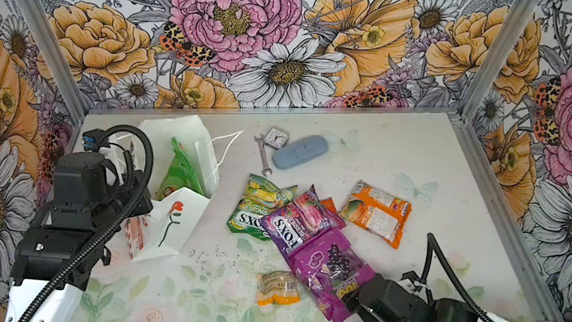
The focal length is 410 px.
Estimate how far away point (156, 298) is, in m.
0.87
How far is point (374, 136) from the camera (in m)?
1.18
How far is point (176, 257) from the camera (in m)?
0.94
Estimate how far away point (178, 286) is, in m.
0.89
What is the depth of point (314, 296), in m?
0.84
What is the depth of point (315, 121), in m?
1.21
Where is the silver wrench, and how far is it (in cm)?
(260, 139), 115.6 cm
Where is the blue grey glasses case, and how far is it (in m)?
(300, 152), 1.103 m
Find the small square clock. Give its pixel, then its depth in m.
(276, 138), 1.140 m
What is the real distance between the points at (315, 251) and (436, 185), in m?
0.42
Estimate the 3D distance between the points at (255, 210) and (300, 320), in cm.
26.3
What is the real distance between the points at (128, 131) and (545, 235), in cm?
96.9
